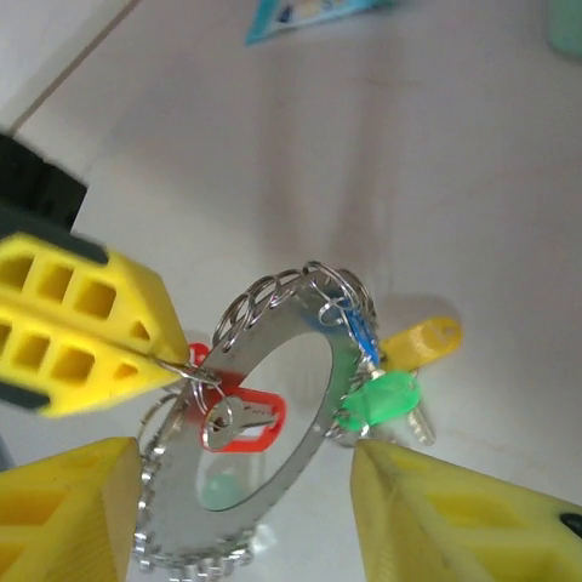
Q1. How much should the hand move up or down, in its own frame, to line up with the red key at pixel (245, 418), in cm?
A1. It's 4.3 centimeters down in the gripper's frame.

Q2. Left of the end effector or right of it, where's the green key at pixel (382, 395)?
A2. It's right for the green key at pixel (382, 395).

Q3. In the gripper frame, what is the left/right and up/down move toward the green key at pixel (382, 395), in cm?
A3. You'd move 6.9 centimeters right and 8.3 centimeters down.

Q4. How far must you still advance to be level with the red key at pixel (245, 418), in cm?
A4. Close to 6.0 centimeters.

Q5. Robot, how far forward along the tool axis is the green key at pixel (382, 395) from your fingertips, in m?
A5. Looks like 0.123 meters.

